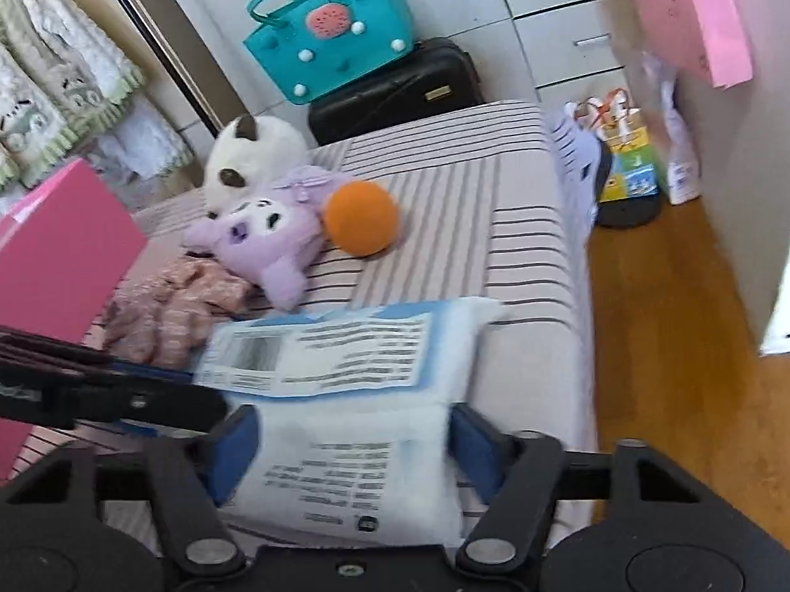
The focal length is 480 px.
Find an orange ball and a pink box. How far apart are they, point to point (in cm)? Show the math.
Orange ball: at (362, 215), depth ≈ 24.2 cm
Pink box: at (47, 267), depth ≈ 33.8 cm
Difference in the image plane ≈ 25.9 cm
Depth difference = 33.8 − 24.2 = 9.6 cm
Total distance = √(difference in the image plane² + depth difference²) = √(25.9² + 9.6²) = 27.6 cm
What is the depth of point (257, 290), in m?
0.275
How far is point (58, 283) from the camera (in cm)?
34.7
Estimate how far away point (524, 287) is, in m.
0.197
